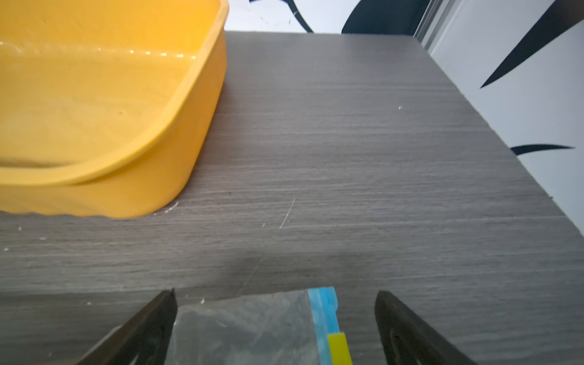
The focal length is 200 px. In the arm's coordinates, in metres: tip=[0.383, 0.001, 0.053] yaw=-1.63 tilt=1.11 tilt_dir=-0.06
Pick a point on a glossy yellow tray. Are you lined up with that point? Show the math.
Glossy yellow tray: pixel (112, 70)
Where the gripper would land if lowered straight down: (281, 312)
Offset right in the image ≈ -0.195 m
Offset up in the image ≈ 0.220 m
Image right, in the arm's axes = (cos(yaw), sin(yaw)) = (cos(-1.63), sin(-1.63)) = (-0.059, -0.998)
Image up, in the arm's axes = (-sin(yaw), cos(yaw)) = (0.998, -0.059)
Move = offset right × image right + offset up × image up = -0.195 × (-0.059, -0.998) + 0.220 × (0.998, -0.059) = (0.231, 0.182) m
New position = tip + move = (0.383, 0.001) + (0.231, 0.182) = (0.614, 0.183) m
Distance to move = √(0.231² + 0.182²) = 0.294 m
Lined up (within 0.02 m)? 0.294 ≥ 0.02, so no
